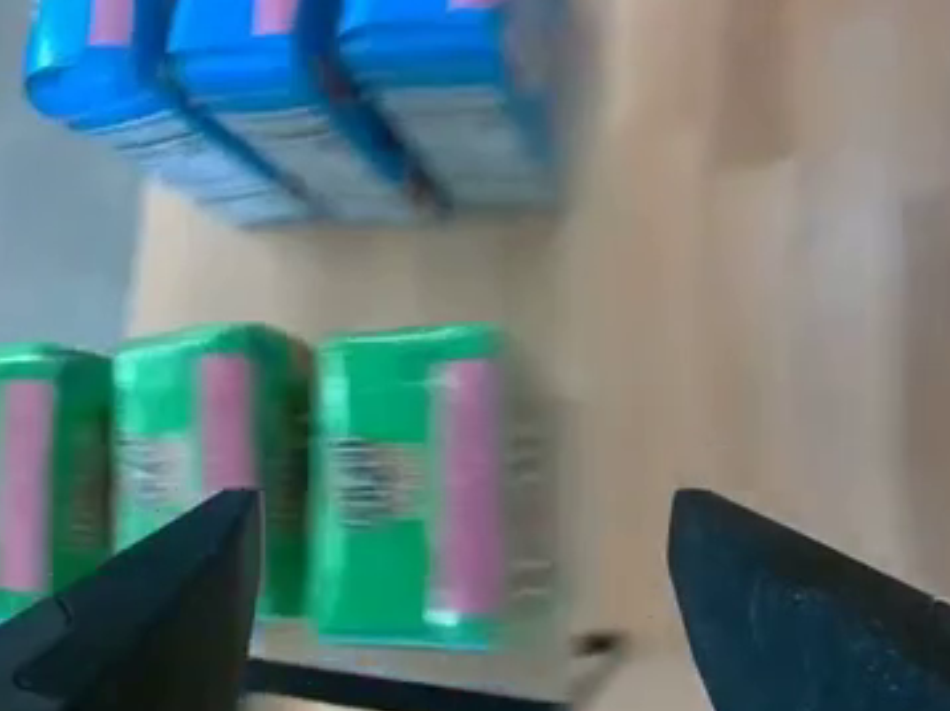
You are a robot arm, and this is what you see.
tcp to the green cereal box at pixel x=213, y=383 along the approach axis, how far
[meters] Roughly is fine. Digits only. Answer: 0.10
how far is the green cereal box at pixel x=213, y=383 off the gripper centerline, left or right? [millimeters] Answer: 54 to the left
